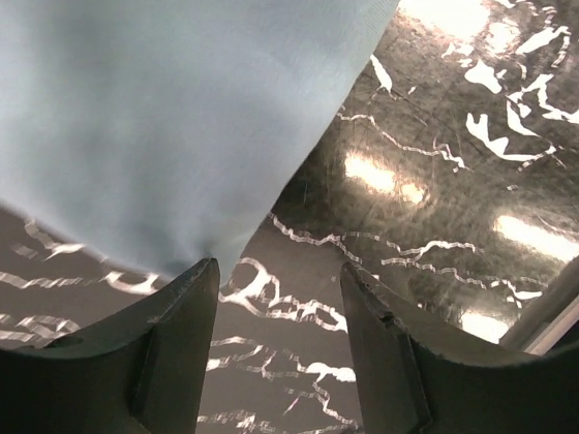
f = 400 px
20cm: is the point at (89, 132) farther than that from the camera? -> Nope.
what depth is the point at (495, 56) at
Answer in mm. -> 142mm.
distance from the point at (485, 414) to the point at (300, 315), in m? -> 0.147m.
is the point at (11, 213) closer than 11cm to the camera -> Nope.
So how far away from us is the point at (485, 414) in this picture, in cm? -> 5.1cm.
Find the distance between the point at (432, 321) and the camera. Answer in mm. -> 92mm.
